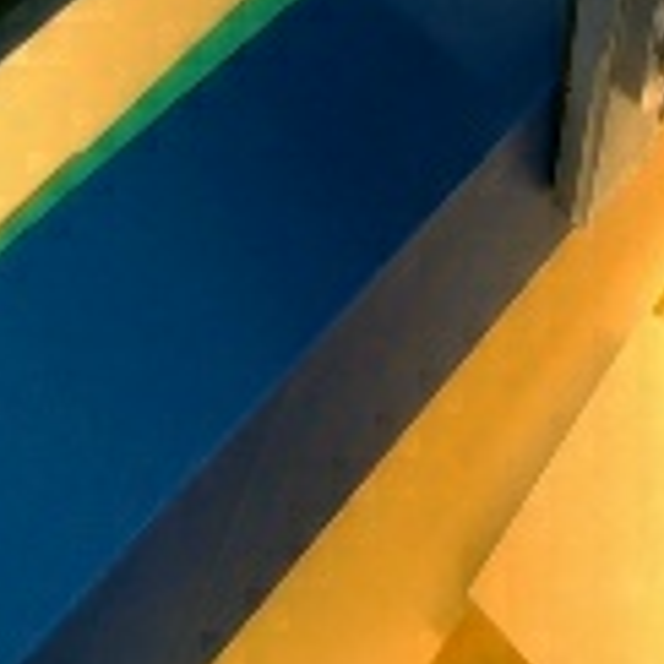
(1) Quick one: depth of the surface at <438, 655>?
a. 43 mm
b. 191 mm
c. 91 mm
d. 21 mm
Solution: b. 191 mm
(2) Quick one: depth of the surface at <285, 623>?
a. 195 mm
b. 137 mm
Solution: a. 195 mm
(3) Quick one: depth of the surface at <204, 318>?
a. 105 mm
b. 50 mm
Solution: a. 105 mm
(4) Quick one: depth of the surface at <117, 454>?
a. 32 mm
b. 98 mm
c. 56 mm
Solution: b. 98 mm
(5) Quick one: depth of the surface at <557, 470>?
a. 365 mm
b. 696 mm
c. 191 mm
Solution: c. 191 mm
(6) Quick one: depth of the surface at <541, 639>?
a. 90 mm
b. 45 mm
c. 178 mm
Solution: c. 178 mm
